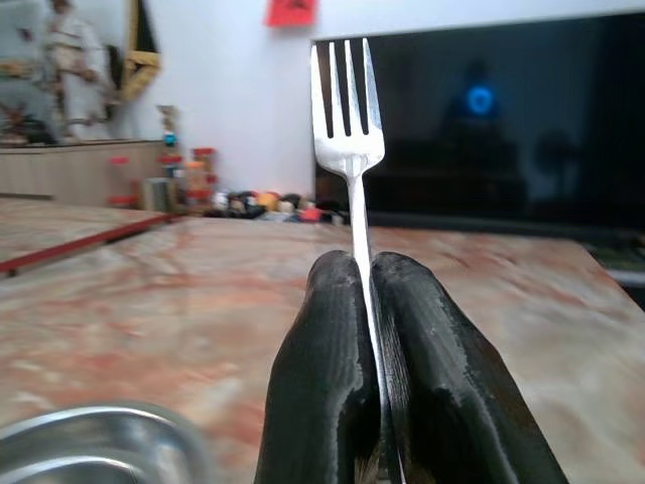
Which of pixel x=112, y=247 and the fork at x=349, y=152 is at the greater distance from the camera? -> pixel x=112, y=247
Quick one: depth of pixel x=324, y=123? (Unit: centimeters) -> 13.1 centimeters
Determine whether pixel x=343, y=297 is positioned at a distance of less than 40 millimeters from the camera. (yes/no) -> no
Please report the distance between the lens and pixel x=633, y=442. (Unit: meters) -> 0.290 meters
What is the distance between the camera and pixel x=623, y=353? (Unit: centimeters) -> 40.4 centimeters
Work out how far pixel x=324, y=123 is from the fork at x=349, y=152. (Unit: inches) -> 0.6 inches
